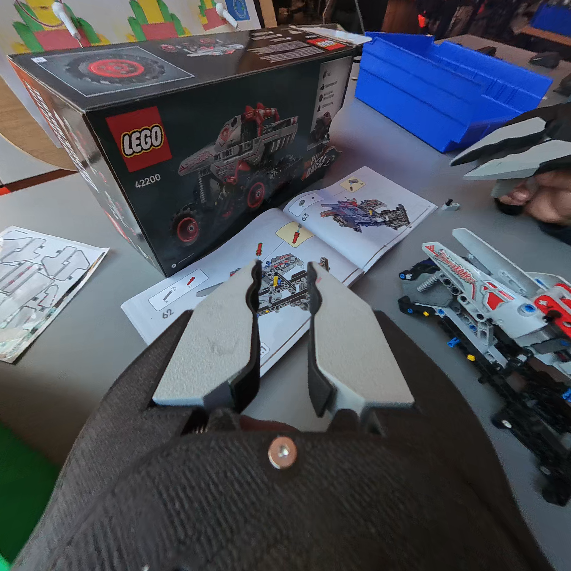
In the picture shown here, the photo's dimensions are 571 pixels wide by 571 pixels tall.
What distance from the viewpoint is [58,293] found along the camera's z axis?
0.211 meters

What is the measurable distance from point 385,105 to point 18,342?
0.664 metres

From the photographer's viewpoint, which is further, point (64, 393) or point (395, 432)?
point (64, 393)

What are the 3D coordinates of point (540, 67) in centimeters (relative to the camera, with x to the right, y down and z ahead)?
(99.7, -85.4, 93.7)

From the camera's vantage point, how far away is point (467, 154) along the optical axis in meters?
0.275

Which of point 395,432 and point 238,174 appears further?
point 238,174

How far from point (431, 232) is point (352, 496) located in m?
0.341

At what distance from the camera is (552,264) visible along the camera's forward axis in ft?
0.985

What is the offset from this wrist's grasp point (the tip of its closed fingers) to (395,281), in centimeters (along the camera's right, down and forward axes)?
(12.0, 1.1, 10.7)

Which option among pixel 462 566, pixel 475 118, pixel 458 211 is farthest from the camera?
pixel 475 118

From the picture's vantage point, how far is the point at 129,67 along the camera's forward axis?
0.152 meters

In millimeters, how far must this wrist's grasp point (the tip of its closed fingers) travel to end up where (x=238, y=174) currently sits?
116

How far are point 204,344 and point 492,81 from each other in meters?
0.737

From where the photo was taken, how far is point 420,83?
421 mm

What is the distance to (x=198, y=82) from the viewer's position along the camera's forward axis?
150 millimetres

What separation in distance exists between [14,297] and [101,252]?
0.073m

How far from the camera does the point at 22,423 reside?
159 millimetres

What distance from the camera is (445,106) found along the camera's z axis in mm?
399

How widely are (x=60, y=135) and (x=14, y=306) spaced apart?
14.5 centimetres

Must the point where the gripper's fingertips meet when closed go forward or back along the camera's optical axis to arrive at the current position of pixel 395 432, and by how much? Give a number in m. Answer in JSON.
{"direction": "back", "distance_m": 0.096}

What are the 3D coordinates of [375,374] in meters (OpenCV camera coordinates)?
(0.026, 0.026, 0.070)

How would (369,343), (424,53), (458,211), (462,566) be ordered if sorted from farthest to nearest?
(424,53) > (458,211) > (369,343) > (462,566)

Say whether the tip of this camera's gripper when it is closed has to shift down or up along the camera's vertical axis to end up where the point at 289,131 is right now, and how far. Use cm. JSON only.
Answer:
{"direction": "up", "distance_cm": 13.7}

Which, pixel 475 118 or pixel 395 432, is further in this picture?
pixel 475 118

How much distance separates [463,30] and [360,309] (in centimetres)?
558.7

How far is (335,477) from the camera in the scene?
0.152 ft

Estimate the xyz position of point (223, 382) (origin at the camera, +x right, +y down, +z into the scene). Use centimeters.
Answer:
(-1.7, 2.7, 6.7)
